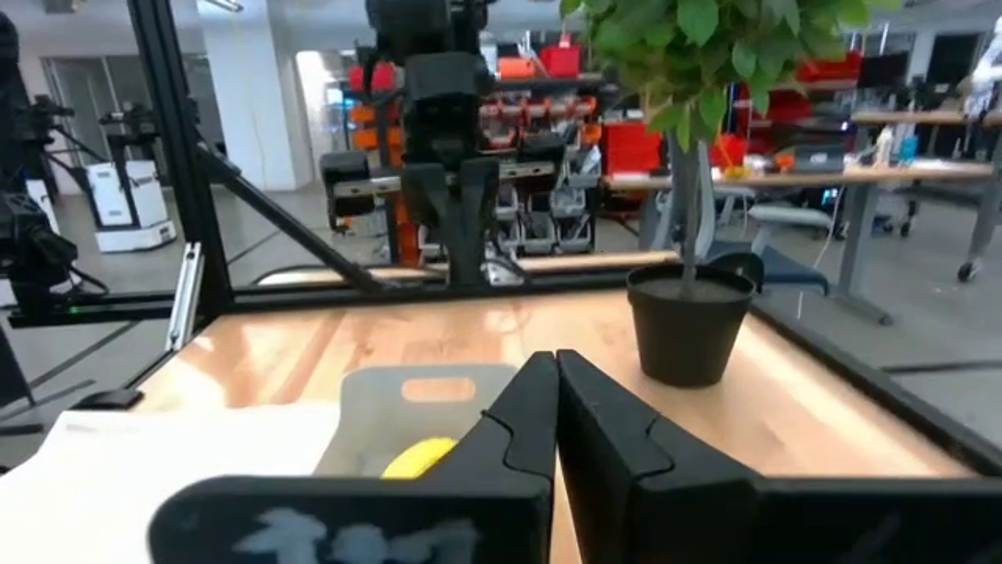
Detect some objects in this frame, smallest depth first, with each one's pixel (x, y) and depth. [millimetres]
white paper sheet: [93, 491], 357 mm
potted plant: [683, 58], 358 mm
wooden desk: [775, 409], 449 mm
gray chair: [780, 270], 1881 mm
red storage bin: [564, 60], 2404 mm
red storage bin: [728, 149], 2528 mm
red storage bin: [627, 146], 2554 mm
wooden desk: [924, 169], 2561 mm
wooden desk: [911, 116], 3330 mm
red storage bin: [785, 105], 3769 mm
black computer monitor: [883, 71], 3944 mm

